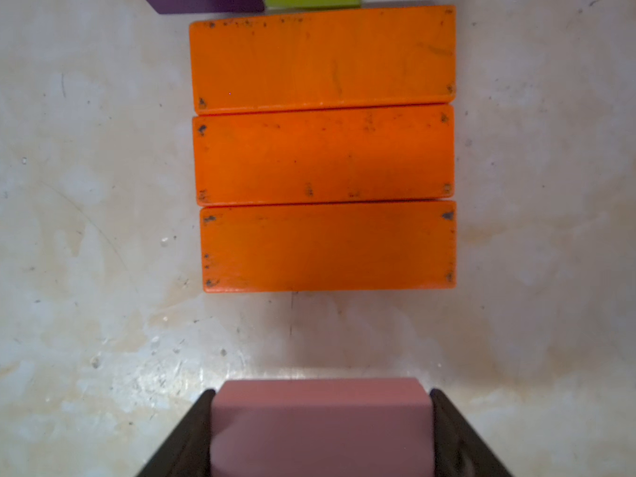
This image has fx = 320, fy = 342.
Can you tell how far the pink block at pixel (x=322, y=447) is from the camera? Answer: The depth is 8.2 cm.
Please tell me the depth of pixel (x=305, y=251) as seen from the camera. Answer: Its depth is about 11.4 cm.
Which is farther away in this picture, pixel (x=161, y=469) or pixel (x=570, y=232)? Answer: Pixel (x=570, y=232) is more distant.
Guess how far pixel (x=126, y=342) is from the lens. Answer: Somewhere near 13.0 cm.
